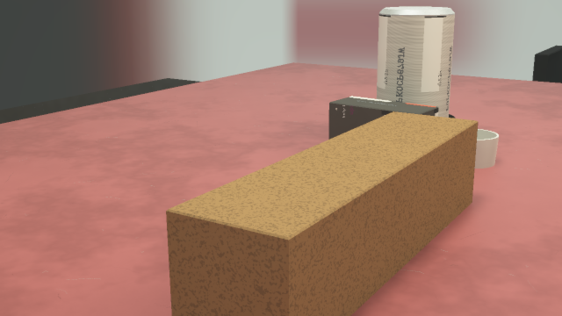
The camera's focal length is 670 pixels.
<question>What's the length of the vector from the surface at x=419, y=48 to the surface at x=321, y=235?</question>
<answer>34.0 cm</answer>
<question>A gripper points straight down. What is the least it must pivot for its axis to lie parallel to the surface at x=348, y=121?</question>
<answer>0°</answer>
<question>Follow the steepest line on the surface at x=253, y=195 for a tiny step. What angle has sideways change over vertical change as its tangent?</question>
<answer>90°</answer>
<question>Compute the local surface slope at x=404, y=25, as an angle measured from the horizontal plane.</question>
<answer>90°</answer>
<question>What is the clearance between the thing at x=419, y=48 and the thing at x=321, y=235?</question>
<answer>11.6 cm</answer>
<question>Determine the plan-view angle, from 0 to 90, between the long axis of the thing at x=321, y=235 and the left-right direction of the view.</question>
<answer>58°</answer>
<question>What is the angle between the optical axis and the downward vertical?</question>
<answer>74°</answer>
